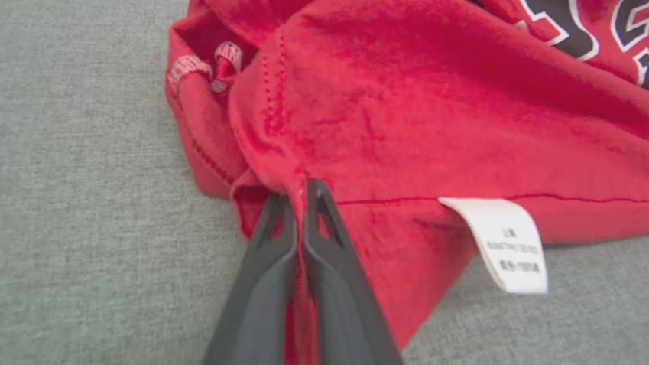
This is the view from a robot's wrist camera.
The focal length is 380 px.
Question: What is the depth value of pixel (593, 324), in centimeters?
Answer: 13.8 centimeters, roughly.

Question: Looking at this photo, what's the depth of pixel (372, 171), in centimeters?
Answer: Estimated at 11.6 centimeters.

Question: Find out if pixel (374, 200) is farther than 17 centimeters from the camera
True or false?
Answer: false

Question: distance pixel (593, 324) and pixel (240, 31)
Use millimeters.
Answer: Looks like 163 millimeters.

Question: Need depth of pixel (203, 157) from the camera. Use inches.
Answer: Maybe 4.8 inches.

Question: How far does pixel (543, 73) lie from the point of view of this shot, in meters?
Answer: Depth: 0.144 meters.

